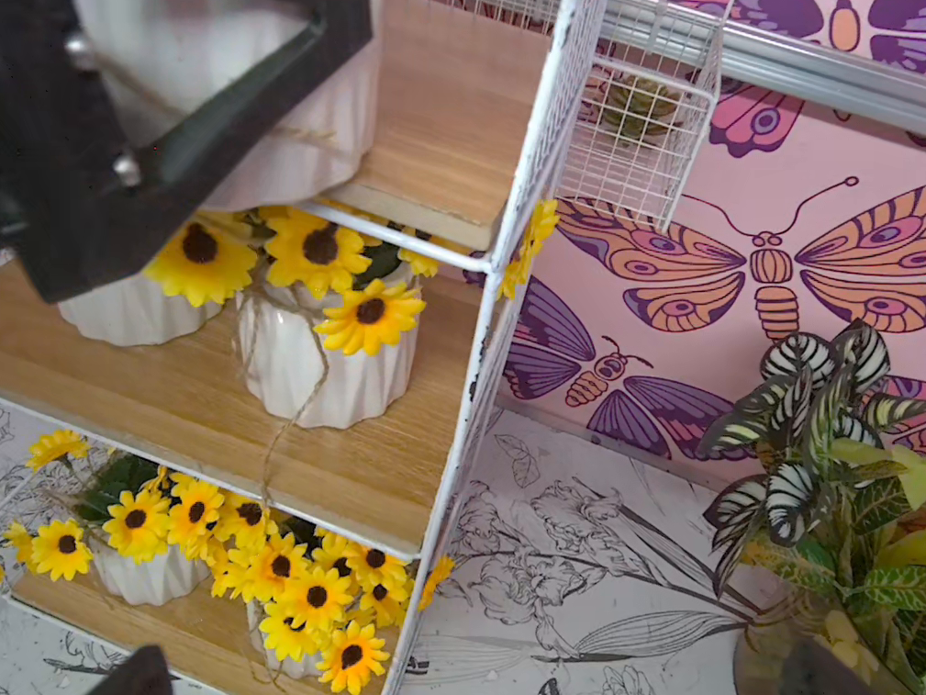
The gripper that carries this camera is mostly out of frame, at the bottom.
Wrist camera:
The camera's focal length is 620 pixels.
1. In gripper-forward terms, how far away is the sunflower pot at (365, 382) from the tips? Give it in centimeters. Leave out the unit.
19.9
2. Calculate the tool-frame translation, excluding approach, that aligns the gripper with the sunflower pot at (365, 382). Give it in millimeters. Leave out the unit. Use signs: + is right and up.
-56, -70
